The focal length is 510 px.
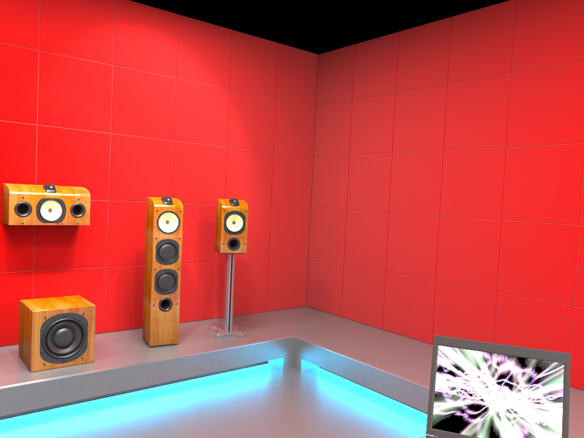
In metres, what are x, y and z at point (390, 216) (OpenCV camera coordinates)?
(0.83, -0.02, 4.24)

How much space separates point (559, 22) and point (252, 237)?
9.38 ft

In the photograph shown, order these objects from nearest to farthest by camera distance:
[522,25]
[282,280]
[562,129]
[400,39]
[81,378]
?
1. [81,378]
2. [562,129]
3. [522,25]
4. [400,39]
5. [282,280]

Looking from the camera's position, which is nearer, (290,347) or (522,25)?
(522,25)

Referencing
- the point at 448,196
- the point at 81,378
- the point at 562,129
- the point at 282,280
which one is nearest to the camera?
the point at 81,378

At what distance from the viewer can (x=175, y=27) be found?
4015mm

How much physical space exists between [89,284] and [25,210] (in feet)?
2.42

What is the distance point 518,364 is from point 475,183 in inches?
98.8

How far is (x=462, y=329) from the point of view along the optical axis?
3.71 meters

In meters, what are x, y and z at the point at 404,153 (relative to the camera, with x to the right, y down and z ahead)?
(0.92, -0.53, 4.14)

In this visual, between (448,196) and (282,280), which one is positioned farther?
(282,280)

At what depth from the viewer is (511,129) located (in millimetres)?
3430

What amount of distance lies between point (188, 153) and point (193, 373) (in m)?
1.76

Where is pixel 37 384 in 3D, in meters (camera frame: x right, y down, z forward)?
(-1.41, 0.92, 2.81)

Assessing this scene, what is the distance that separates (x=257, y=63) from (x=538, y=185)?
2.56 meters

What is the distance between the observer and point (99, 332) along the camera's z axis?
12.4 ft

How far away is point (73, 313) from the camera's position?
121 inches

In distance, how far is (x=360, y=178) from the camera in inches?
178

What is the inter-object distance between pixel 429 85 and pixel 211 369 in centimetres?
268

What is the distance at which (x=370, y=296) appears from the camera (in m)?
4.41

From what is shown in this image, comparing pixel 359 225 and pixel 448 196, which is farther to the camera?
pixel 359 225

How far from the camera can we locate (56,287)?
3578mm

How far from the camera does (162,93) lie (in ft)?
13.1
